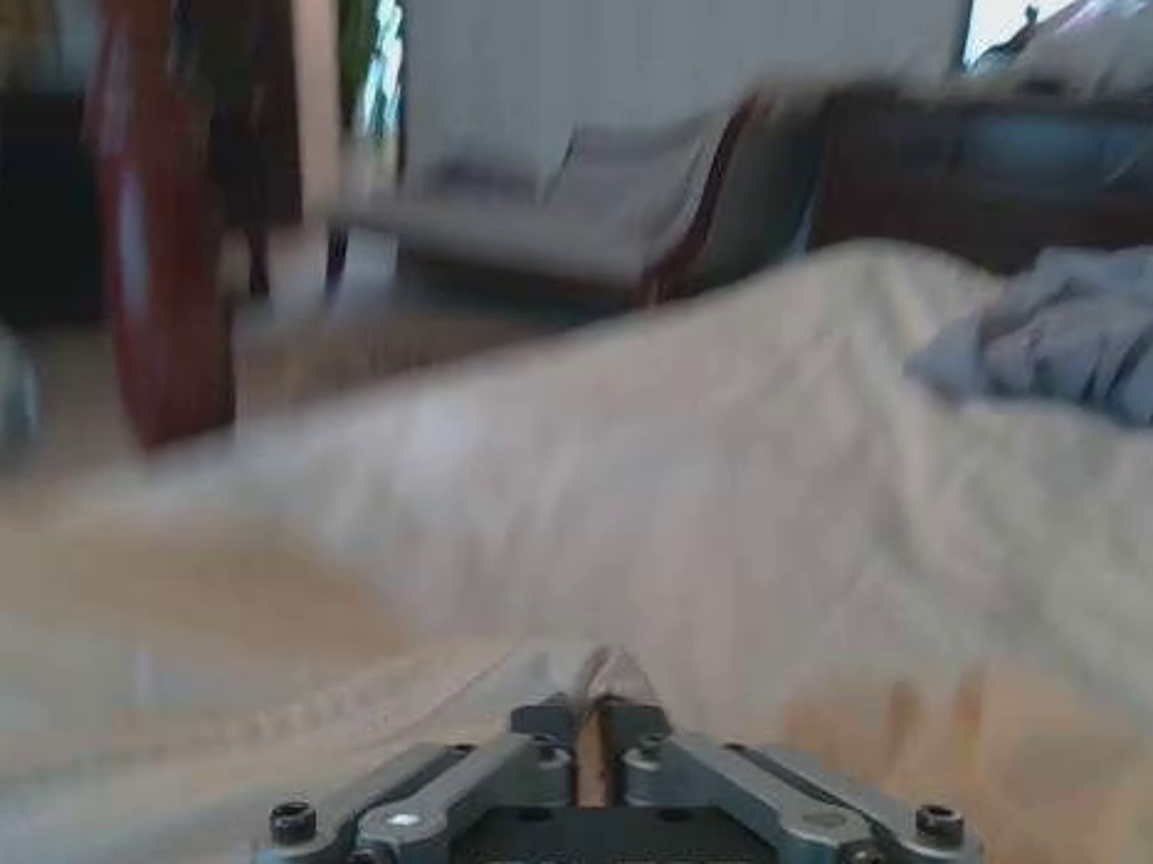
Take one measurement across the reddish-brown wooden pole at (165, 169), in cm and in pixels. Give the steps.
True size ~ 8.0 cm
Endpoints: (100, 177), (201, 165)
Apparent size = sqrt((201 - 100)**2 + (177 - 165)**2) = 102 px
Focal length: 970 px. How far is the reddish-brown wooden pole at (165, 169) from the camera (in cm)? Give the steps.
Distance = focal length * true size / apparent size = 970 * 8.0 / 102 = 76.1 cm
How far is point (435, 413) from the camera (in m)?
0.73
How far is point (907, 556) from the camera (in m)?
0.54
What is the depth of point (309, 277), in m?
4.11
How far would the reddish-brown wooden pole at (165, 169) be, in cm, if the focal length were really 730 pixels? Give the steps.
Distance = focal length * true size / apparent size = 730 * 8.0 / 102 = 57.3 cm
